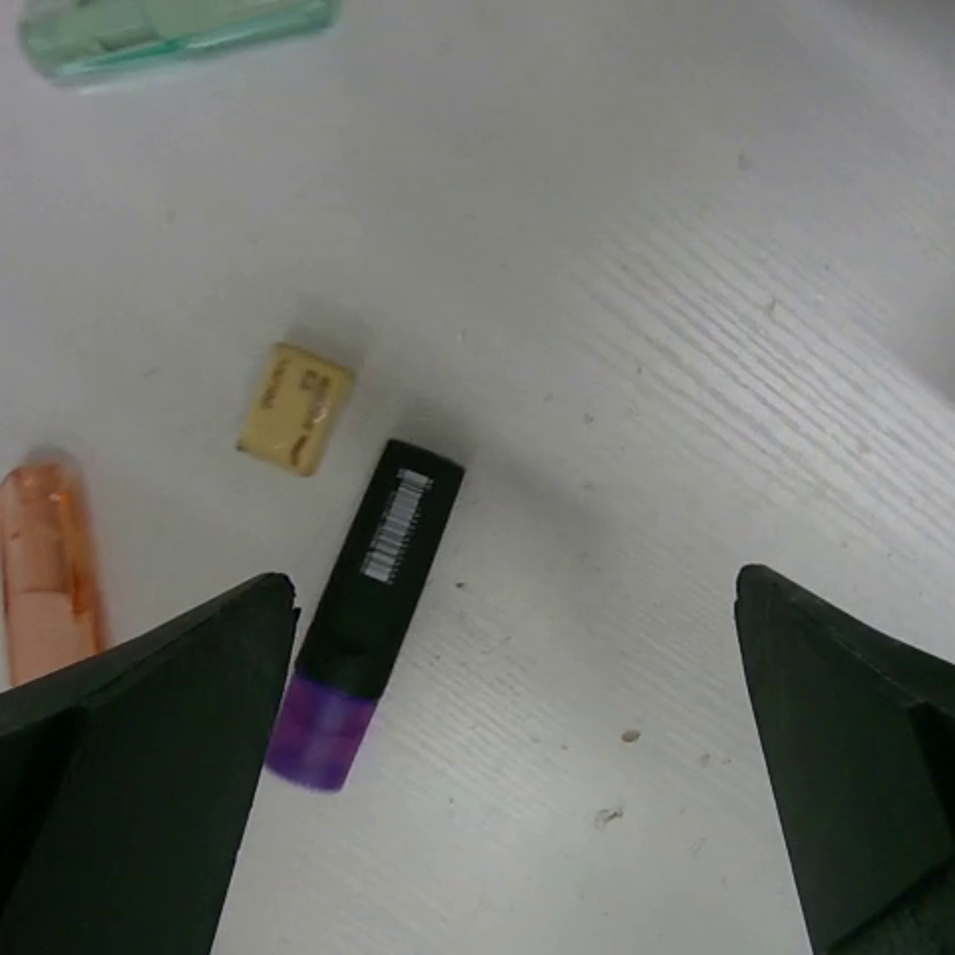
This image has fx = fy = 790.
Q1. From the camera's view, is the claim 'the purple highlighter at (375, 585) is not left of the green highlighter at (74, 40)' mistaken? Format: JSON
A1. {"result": "no"}

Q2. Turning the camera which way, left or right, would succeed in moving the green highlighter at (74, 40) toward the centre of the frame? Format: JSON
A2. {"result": "left"}

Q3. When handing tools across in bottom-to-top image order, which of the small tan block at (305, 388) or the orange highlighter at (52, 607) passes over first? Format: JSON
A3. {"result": "the orange highlighter"}

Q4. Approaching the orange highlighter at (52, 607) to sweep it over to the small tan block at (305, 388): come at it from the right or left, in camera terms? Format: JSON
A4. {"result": "left"}

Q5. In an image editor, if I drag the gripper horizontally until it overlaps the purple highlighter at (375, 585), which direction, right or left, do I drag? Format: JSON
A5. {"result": "left"}

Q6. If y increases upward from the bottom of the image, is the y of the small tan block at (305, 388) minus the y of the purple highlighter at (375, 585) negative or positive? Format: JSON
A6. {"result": "positive"}

